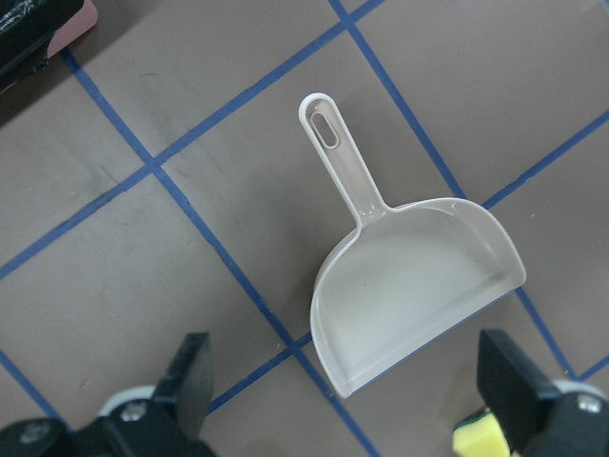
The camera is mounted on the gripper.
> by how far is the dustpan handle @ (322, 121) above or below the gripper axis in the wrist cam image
The dustpan handle @ (322, 121) is 84 mm up.
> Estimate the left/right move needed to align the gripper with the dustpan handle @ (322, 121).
I'd say 9 mm to the left.
